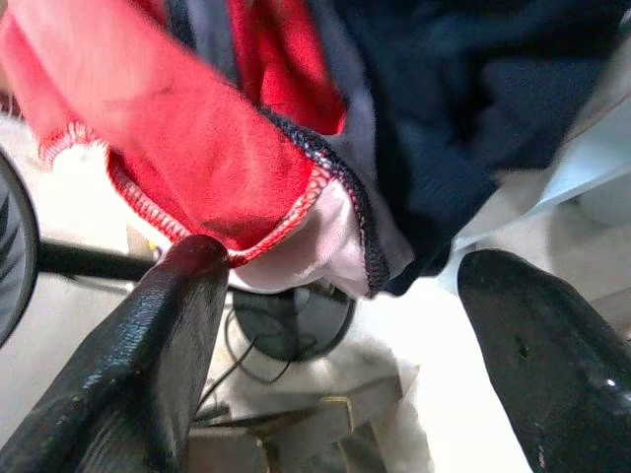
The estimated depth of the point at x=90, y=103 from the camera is 0.101 metres.
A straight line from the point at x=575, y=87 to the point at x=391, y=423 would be 0.712 metres long.
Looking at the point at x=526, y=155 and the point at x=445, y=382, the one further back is the point at x=445, y=382.
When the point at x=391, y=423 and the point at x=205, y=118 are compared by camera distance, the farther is the point at x=391, y=423.
